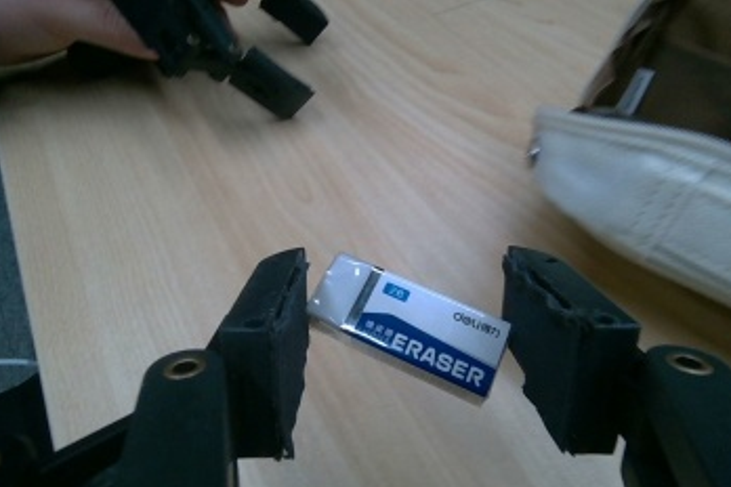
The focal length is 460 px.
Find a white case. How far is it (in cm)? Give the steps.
Location: (679, 206)
Endpoints: (654, 271), (717, 139)
Size in pixels = sqrt((717 - 654)^2 + (271 - 139)^2) = 146 px
True size ≈ 4.0 cm
Distance = focal length * true size / size in pixels = 460 * 4.0 / 146 = 12.6 cm
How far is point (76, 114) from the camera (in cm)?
26.1
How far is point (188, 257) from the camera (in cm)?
20.1
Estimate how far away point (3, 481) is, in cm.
5.2
